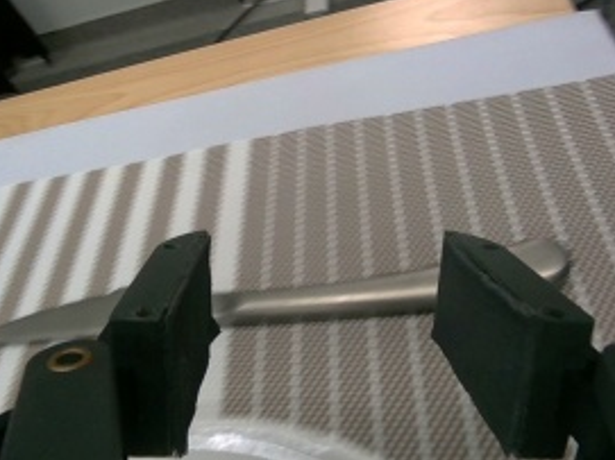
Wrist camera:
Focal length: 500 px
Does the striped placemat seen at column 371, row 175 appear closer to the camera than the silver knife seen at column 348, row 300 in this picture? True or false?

false

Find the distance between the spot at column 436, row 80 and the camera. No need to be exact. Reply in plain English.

Estimated at 23 centimetres.

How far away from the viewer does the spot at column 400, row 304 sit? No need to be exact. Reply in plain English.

Somewhere near 17 centimetres.

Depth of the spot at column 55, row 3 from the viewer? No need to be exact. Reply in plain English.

Its depth is about 167 centimetres.

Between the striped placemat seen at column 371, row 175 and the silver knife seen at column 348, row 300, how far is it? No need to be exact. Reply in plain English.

~6 centimetres

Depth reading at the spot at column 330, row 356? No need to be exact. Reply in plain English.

Depth: 16 centimetres.

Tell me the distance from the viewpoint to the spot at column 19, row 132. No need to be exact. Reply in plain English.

Around 34 centimetres.

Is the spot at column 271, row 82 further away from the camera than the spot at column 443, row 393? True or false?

true

